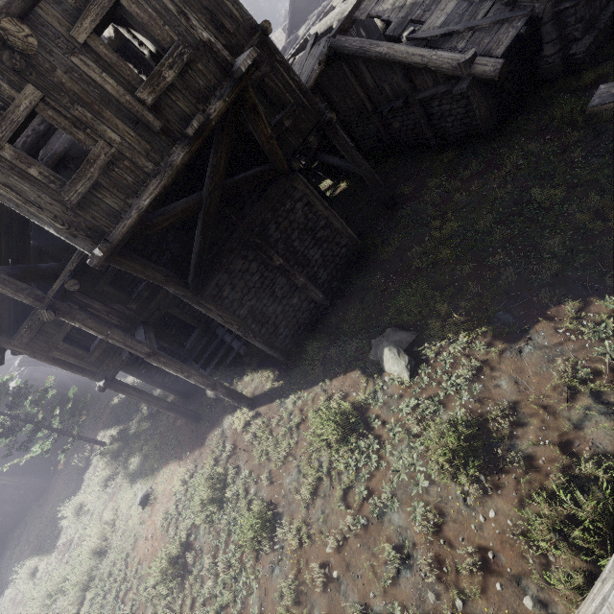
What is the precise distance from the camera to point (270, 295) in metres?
10.6

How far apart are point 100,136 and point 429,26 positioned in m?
11.6

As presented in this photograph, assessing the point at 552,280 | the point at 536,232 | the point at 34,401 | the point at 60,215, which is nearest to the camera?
the point at 60,215

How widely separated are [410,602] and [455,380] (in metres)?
4.17

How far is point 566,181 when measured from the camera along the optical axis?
315 inches

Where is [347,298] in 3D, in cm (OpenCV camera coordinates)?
(149, -30, 1122)

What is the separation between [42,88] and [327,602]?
36.1 feet

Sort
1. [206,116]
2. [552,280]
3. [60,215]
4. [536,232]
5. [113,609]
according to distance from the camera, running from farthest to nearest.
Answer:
1. [113,609]
2. [536,232]
3. [552,280]
4. [206,116]
5. [60,215]

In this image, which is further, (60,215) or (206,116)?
(206,116)

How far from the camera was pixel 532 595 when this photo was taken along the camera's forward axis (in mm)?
4480

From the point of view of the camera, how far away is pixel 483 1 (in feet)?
33.2

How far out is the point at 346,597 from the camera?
20.3 feet

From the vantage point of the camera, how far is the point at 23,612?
1454 cm

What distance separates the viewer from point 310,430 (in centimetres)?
902

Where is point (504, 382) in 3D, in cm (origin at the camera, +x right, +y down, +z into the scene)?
(406, 155, 632)

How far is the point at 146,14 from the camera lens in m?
5.41

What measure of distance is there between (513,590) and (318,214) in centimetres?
991

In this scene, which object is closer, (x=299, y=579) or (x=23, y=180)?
(x=23, y=180)

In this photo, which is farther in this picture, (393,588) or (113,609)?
(113,609)

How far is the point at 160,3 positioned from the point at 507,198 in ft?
31.1

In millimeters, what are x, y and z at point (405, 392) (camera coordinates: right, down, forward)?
(2444, 2134, 7629)

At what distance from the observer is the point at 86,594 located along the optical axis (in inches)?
469

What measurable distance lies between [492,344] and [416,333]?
1.86 metres
